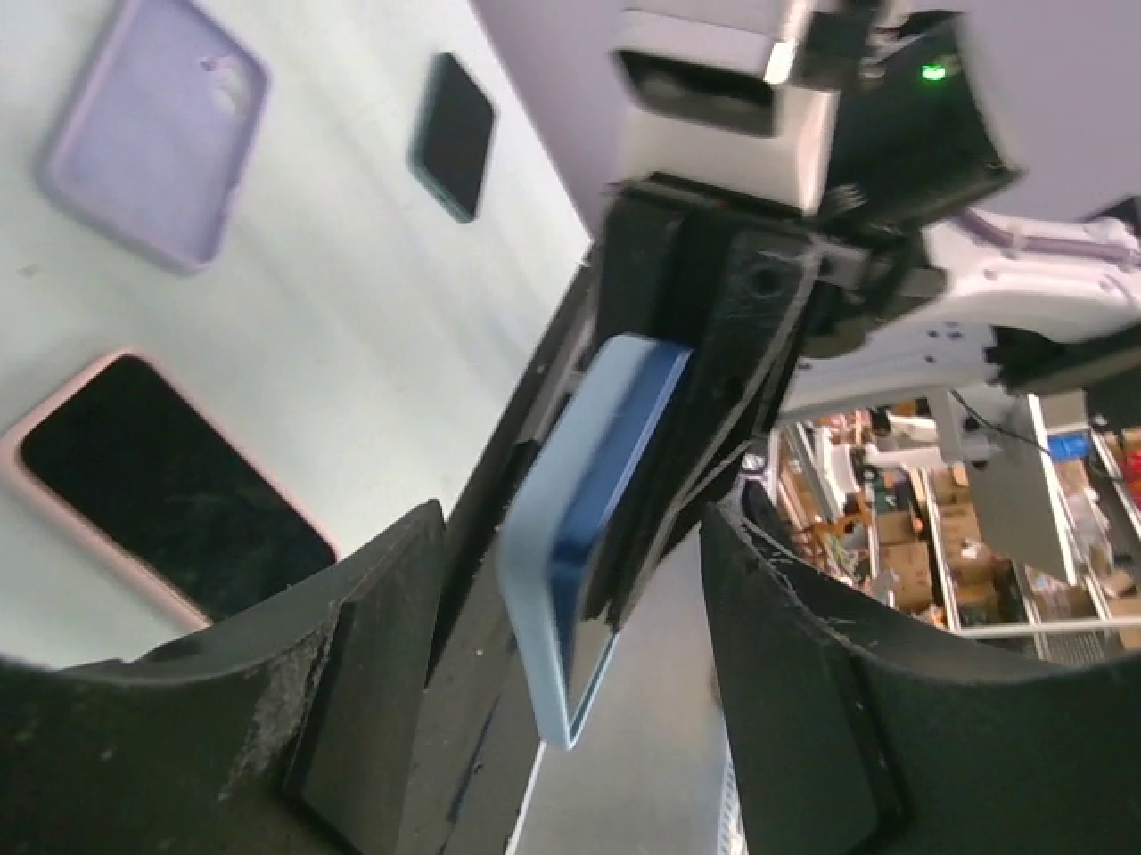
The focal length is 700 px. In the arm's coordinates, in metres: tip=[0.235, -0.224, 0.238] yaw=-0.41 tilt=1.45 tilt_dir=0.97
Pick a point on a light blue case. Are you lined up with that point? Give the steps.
Light blue case: at (567, 497)
Spot straight below the gripper: (568, 515)
Offset right in the image ≈ 0.000 m
Offset up in the image ≈ 0.003 m
Image right, in the arm's axes = (cos(yaw), sin(yaw)) = (cos(-0.41), sin(-0.41)) = (0.917, -0.399)
Image up, in the arm's axes = (-sin(yaw), cos(yaw)) = (0.399, 0.917)
Move = offset right × image right + offset up × image up = 0.000 × (0.917, -0.399) + 0.003 × (0.399, 0.917) = (0.001, 0.003) m
Goal = tip + move = (0.235, -0.224) + (0.001, 0.003) = (0.236, -0.221) m
Length of the move = √(0.001² + 0.003²) = 0.003 m
Lined up (within 0.02 m)? 0.003 < 0.02, so yes
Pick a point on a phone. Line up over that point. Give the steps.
Phone: at (116, 455)
Spot straight below the gripper: (568, 515)
Offset right in the image ≈ -0.002 m
Offset up in the image ≈ 0.068 m
Image right, in the arm's axes = (cos(yaw), sin(yaw)) = (cos(-0.41), sin(-0.41)) = (0.917, -0.399)
Image up, in the arm's axes = (-sin(yaw), cos(yaw)) = (0.399, 0.917)
Move = offset right × image right + offset up × image up = -0.002 × (0.917, -0.399) + 0.068 × (0.399, 0.917) = (0.025, 0.063) m
Goal = tip + move = (0.235, -0.224) + (0.025, 0.063) = (0.260, -0.161) m
Length of the move = √(0.025² + 0.063²) = 0.068 m
Lined up before moving (within 0.02 m)? 0.068 ≥ 0.02, so no
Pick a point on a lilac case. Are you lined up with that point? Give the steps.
Lilac case: at (152, 146)
Spot straight below the gripper: (568, 515)
Offset right in the image ≈ -0.028 m
Offset up in the image ≈ 0.223 m
Image right, in the arm's axes = (cos(yaw), sin(yaw)) = (cos(-0.41), sin(-0.41)) = (0.917, -0.399)
Image up, in the arm's axes = (-sin(yaw), cos(yaw)) = (0.399, 0.917)
Move = offset right × image right + offset up × image up = -0.028 × (0.917, -0.399) + 0.223 × (0.399, 0.917) = (0.063, 0.216) m
Goal = tip + move = (0.235, -0.224) + (0.063, 0.216) = (0.298, -0.008) m
Length of the move = √(0.063² + 0.216²) = 0.225 m
Lined up (within 0.02 m)? 0.225 ≥ 0.02, so no
